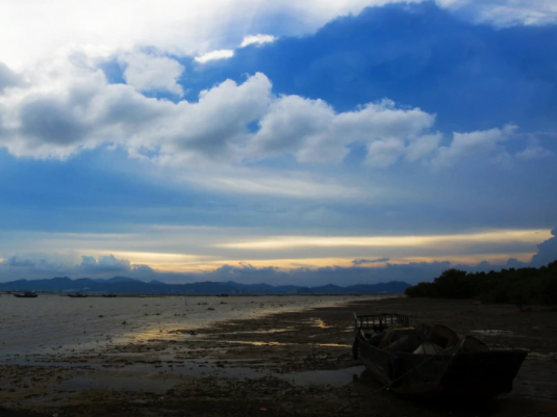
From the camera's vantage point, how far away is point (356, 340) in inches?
771

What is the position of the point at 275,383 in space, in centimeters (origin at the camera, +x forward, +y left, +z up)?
(1538, 11, -611)

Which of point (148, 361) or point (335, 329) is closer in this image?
point (148, 361)

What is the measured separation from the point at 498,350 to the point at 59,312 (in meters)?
67.2

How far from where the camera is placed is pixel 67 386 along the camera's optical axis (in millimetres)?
15139

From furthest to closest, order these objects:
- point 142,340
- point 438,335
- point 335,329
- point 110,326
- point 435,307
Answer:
1. point 435,307
2. point 110,326
3. point 335,329
4. point 142,340
5. point 438,335

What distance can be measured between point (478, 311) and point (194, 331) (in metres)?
33.2

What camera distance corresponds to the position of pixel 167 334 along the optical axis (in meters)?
33.1

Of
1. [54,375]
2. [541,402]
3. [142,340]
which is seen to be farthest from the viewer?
[142,340]

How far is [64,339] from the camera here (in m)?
29.9

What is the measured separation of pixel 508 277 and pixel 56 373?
7915 centimetres

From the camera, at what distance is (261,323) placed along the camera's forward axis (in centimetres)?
4192

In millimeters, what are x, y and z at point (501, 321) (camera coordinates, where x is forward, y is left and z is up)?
(36570, -18378, -9377)

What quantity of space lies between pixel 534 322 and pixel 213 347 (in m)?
25.3

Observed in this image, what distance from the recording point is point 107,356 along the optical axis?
72.7ft

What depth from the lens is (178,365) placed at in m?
19.1

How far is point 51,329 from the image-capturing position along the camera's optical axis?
37882 millimetres

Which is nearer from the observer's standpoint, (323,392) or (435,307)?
(323,392)

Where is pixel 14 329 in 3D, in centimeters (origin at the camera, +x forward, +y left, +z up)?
(3782, 2283, -1044)

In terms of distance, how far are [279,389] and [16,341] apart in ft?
73.9

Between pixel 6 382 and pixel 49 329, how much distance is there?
24.7m

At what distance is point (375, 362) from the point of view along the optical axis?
1549 centimetres

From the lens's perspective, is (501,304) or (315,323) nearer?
(315,323)
